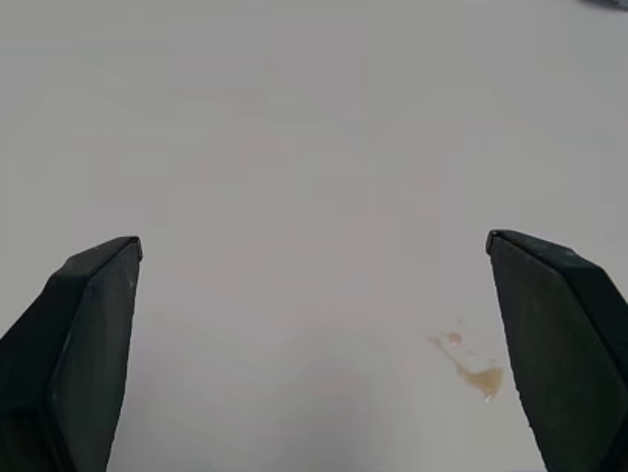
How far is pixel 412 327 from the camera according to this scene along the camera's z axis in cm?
26.6

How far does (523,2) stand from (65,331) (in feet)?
1.343

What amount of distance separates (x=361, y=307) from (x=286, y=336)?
36 mm

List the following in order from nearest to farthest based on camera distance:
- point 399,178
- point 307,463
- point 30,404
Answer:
1. point 30,404
2. point 307,463
3. point 399,178

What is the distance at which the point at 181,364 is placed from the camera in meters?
0.248

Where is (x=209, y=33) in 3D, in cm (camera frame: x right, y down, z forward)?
(-6.5, -12.7, 37.7)

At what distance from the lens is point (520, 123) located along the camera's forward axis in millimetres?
346

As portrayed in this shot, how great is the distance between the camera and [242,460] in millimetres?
227

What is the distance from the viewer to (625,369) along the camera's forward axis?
0.271 feet

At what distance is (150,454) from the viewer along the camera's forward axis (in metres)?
0.226

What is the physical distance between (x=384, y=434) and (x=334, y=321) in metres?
0.051

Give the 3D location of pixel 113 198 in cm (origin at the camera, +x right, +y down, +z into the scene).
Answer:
(-9.9, -1.8, 29.5)

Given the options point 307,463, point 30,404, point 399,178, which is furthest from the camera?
point 399,178

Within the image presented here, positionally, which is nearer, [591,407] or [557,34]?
[591,407]

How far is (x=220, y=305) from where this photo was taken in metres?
0.265

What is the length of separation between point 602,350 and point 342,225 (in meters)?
0.212

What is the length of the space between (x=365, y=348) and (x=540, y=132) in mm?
169

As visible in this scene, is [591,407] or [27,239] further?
[27,239]

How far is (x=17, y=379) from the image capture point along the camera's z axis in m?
0.078

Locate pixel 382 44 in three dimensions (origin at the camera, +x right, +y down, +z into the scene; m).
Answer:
(0.042, -0.119, 0.381)

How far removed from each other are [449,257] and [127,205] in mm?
156

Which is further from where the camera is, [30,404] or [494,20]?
[494,20]

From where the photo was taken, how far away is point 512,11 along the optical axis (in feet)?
1.338
